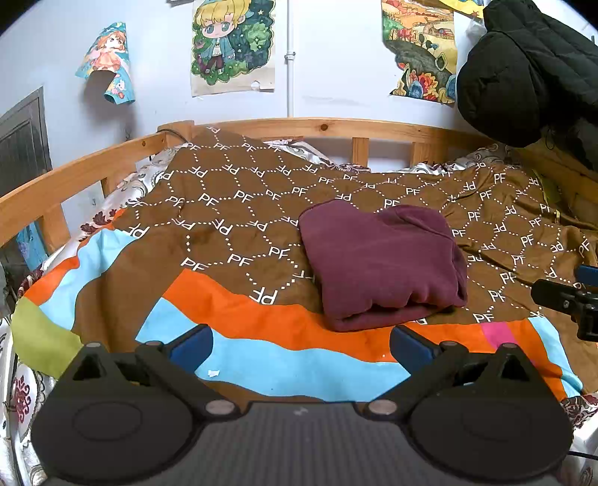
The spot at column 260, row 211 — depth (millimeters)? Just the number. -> 509
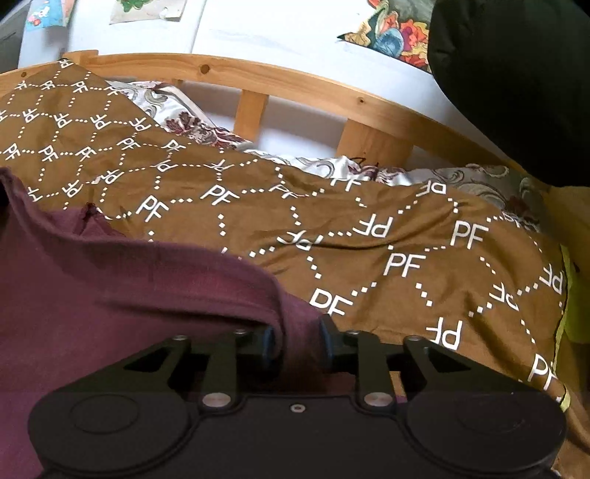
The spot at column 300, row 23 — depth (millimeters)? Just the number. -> 383
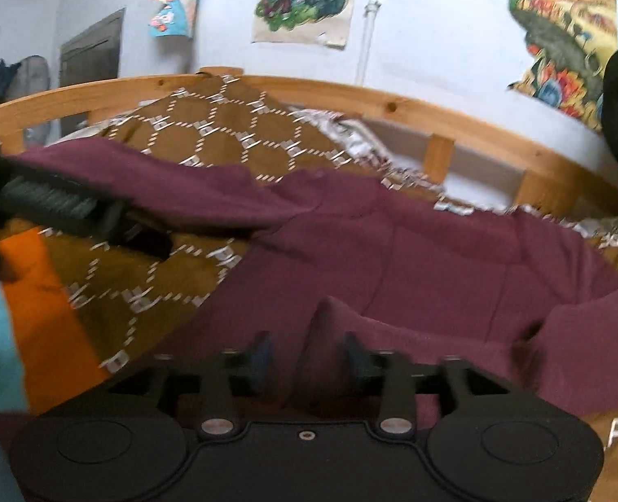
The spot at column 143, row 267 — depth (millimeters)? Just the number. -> 283
